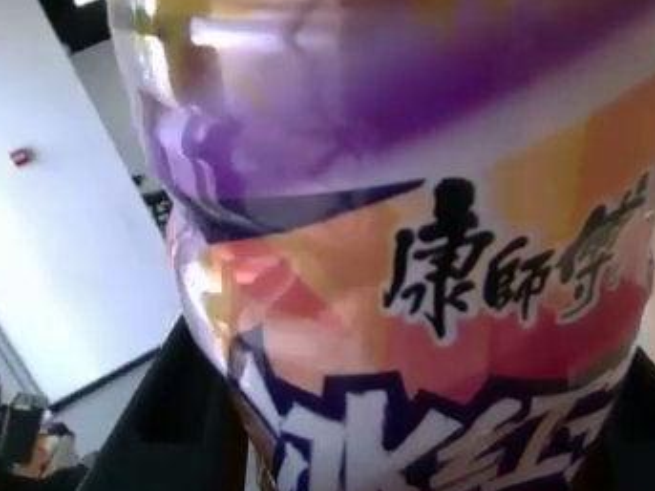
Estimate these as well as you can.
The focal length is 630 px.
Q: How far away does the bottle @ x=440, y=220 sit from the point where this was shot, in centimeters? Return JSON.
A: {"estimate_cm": 5.8}
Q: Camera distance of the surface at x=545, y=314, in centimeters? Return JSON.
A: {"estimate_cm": 6.5}
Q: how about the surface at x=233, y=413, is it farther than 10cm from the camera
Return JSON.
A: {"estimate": false}
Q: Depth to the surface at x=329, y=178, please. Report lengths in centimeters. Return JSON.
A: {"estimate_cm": 5.8}
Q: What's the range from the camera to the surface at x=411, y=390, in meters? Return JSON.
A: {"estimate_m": 0.067}
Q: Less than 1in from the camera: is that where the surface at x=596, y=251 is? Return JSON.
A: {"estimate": false}
